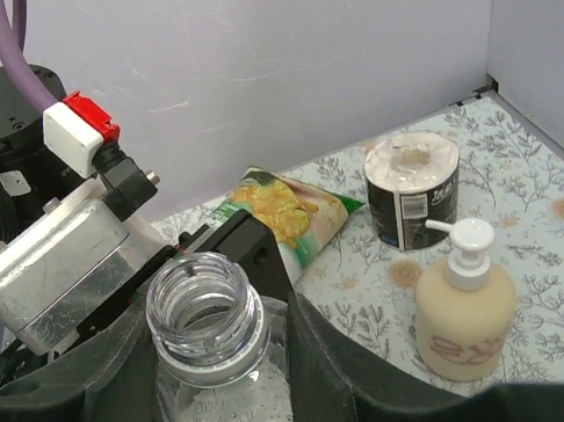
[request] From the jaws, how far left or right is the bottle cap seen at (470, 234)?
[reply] right: 6.8 inches
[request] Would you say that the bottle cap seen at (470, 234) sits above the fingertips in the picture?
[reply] yes
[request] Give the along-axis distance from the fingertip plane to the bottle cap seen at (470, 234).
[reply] 5.3 inches
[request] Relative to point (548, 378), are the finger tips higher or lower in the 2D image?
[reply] higher
